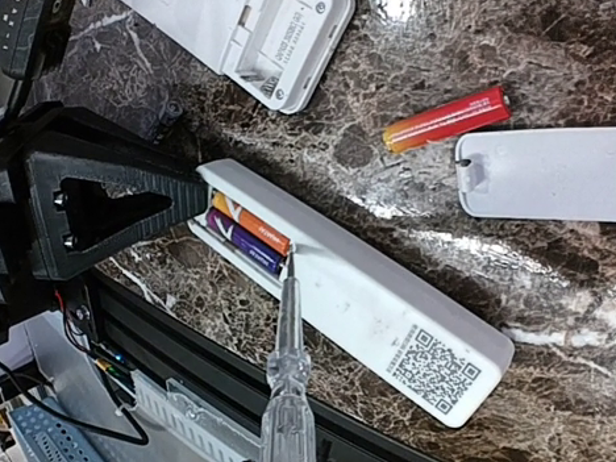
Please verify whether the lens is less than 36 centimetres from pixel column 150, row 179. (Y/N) Y
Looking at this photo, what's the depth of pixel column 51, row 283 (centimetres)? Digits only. 38.3
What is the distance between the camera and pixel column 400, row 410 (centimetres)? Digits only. 18.8
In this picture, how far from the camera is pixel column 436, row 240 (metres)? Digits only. 0.156
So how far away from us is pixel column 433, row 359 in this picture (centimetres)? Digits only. 14.5
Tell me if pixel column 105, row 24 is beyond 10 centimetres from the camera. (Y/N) Y
